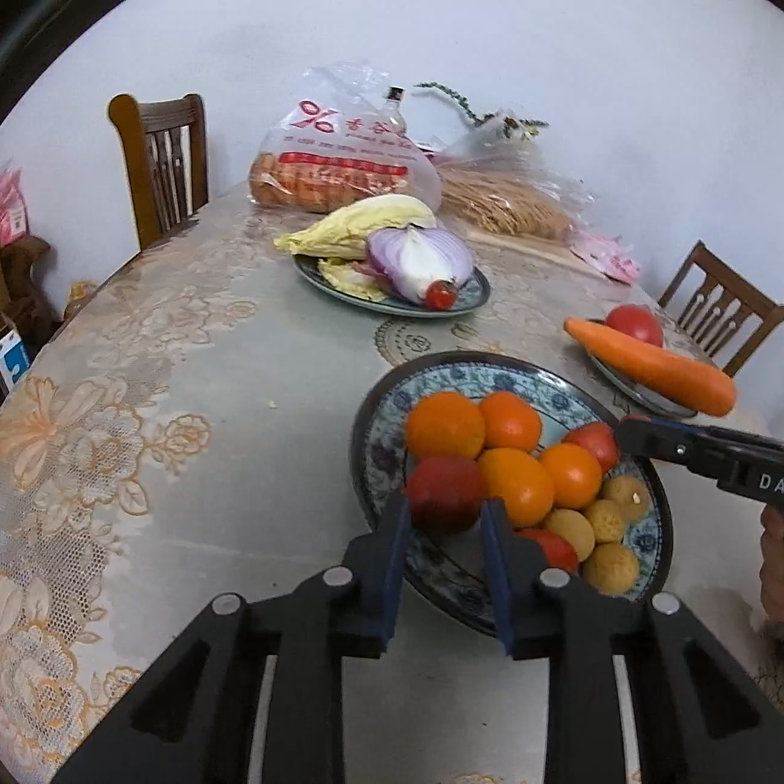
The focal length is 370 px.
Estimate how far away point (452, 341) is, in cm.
27.2
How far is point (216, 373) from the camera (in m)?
0.18
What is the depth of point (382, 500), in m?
0.14
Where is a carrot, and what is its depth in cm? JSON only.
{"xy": [652, 365], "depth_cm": 26.4}
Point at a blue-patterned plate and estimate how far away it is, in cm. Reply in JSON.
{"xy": [392, 386], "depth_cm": 18.8}
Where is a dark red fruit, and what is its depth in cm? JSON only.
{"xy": [445, 492], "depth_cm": 12.9}
